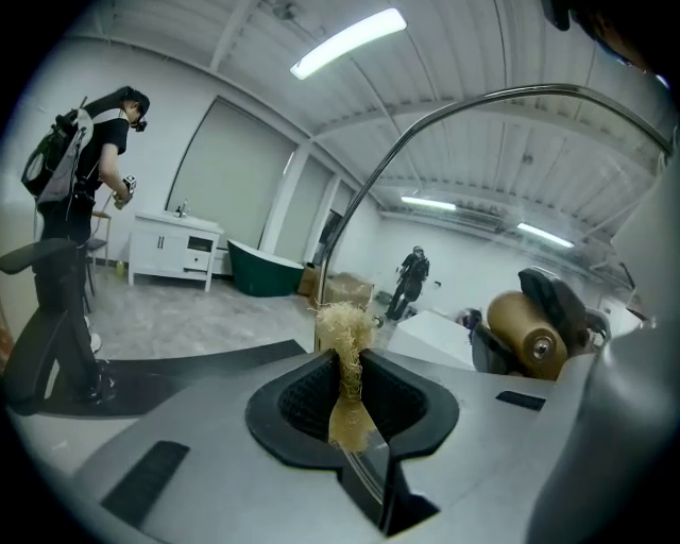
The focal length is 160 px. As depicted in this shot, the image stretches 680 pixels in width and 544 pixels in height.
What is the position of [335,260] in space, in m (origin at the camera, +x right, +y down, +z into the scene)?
(-0.262, -0.251, 3.943)

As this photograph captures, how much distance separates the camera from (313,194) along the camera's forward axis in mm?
3088

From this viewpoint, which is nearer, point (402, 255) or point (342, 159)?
point (342, 159)

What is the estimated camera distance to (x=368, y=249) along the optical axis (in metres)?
4.82

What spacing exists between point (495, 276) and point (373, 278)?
329.9cm

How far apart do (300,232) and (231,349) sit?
8.291 ft

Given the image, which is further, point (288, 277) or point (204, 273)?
point (288, 277)

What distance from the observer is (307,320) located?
200.3cm

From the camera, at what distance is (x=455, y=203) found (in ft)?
10.09

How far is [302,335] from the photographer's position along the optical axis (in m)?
1.65

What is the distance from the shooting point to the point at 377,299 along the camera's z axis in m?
4.56

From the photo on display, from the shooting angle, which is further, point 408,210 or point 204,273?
point 408,210

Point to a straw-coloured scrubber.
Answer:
(342, 324)

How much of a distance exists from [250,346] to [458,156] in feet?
11.33

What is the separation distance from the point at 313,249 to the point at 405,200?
2.33m

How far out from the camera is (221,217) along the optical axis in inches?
78.07

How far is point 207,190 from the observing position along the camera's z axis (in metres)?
1.70

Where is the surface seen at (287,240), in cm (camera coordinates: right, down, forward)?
(-113.2, -58.9, 298.9)
